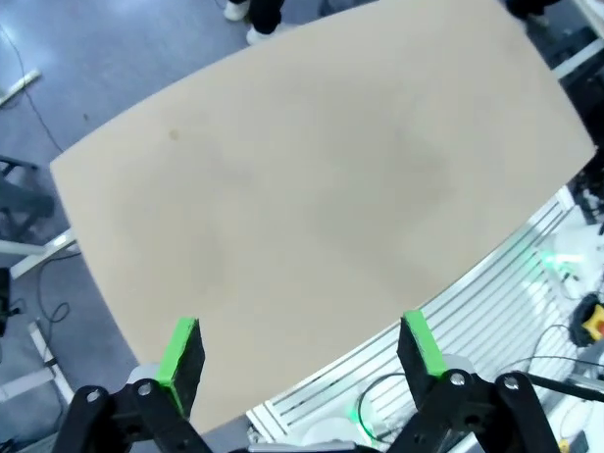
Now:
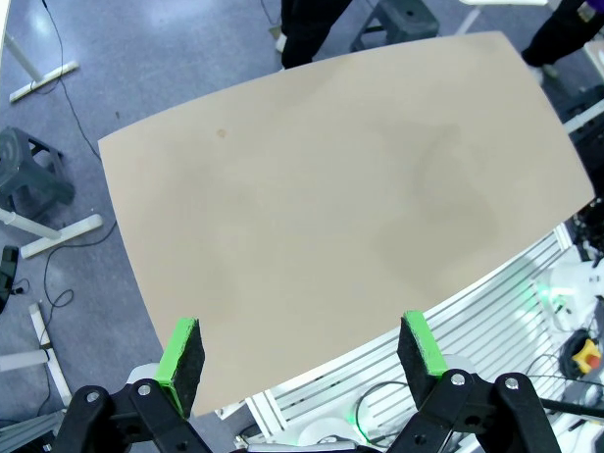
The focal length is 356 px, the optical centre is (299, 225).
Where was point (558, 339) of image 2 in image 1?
[566, 308]
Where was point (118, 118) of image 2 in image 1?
[86, 120]
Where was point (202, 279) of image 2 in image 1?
[175, 300]
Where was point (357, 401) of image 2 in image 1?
[358, 398]
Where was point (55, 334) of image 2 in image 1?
[57, 349]
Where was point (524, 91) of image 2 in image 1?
[509, 43]
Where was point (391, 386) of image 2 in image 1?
[393, 378]
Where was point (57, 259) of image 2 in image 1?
[47, 274]
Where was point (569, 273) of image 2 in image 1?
[574, 239]
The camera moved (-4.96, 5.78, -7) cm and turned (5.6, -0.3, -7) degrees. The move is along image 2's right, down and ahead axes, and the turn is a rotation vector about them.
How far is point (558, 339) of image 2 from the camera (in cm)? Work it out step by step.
In image 1: (566, 308)
Lens distortion: too large to triangulate
Estimated depth ≈ 83.4 cm
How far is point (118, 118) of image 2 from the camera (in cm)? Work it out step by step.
In image 1: (86, 120)
Lens distortion: too large to triangulate
Estimated depth ≈ 162.3 cm
